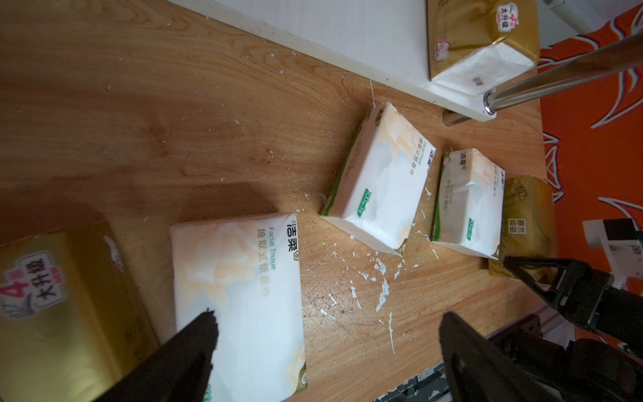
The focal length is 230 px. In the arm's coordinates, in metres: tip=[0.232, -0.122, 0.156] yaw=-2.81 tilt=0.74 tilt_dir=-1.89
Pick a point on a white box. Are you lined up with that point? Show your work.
White box: pixel (373, 198)
Where the gripper would land, going straight down: (269, 277)
Offset right in the picture ≈ 0.101 m
Offset up in the picture ≈ 0.059 m
Picture right, in the arm's axes = (cos(yaw), sin(yaw)) = (cos(-2.81), sin(-2.81)) = (-0.946, -0.326)
Picture up, in the arm's axes = (-sin(yaw), cos(yaw)) = (0.326, -0.946)
Move = offset right * picture right + offset up * picture up = 0.101 * (-0.946, -0.326) + 0.059 * (0.326, -0.946) = (-0.076, -0.089) m
New position = tip + move = (0.232, -0.122) + (-0.076, -0.089) = (0.156, -0.211) m
Length of the move = sqrt((-0.076)^2 + (-0.089)^2) = 0.117 m
Lined up (within 0.02 m)? 0.117 >= 0.02, so no
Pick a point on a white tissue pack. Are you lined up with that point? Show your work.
White tissue pack: pixel (467, 218)
Where the gripper would land, going straight down: (269, 277)
Offset right in the picture ≈ 0.262 m
Offset up in the picture ≈ 0.041 m
Picture right, in the arm's axes = (cos(yaw), sin(yaw)) = (cos(-2.81), sin(-2.81)) = (-0.946, -0.326)
Picture up, in the arm's axes = (-sin(yaw), cos(yaw)) = (0.326, -0.946)
Move = offset right * picture right + offset up * picture up = 0.262 * (-0.946, -0.326) + 0.041 * (0.326, -0.946) = (-0.234, -0.124) m
New position = tip + move = (0.232, -0.122) + (-0.234, -0.124) = (-0.002, -0.246) m
Length of the move = sqrt((-0.234)^2 + (-0.124)^2) = 0.265 m
Lined up (within 0.02 m)? 0.265 >= 0.02, so no
